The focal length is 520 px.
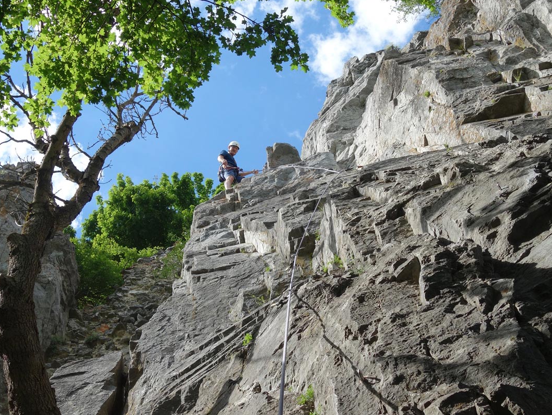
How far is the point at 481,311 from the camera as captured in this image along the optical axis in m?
4.18

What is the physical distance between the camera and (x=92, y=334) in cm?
1245

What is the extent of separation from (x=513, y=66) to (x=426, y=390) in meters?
12.0

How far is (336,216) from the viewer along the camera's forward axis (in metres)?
8.33

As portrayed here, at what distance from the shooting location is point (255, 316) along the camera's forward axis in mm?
7613

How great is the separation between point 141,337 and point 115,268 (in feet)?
24.6

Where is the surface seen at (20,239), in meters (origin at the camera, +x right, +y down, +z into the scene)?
(-3.55, 0.44, 7.25)

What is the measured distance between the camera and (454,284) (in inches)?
182

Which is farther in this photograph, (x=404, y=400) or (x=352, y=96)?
(x=352, y=96)

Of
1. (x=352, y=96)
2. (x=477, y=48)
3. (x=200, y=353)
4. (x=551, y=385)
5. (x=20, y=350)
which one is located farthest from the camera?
(x=352, y=96)

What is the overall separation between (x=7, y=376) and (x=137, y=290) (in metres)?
9.44

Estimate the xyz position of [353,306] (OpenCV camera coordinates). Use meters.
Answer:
(0.76, 0.97, 5.10)

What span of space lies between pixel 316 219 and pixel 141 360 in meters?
4.06

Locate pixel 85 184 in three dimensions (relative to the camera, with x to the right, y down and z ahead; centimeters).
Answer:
(-339, -41, 927)

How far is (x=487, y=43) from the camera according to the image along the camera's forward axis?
15.9 meters

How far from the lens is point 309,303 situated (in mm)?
6223

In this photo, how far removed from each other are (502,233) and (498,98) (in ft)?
22.0

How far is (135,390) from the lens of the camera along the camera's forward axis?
815 cm

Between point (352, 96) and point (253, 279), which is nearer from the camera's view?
point (253, 279)

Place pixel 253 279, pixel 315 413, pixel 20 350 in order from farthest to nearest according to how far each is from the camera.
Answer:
pixel 253 279
pixel 20 350
pixel 315 413

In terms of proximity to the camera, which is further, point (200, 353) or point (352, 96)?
point (352, 96)

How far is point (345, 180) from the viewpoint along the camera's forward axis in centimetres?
1107

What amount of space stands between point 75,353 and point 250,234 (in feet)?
15.5
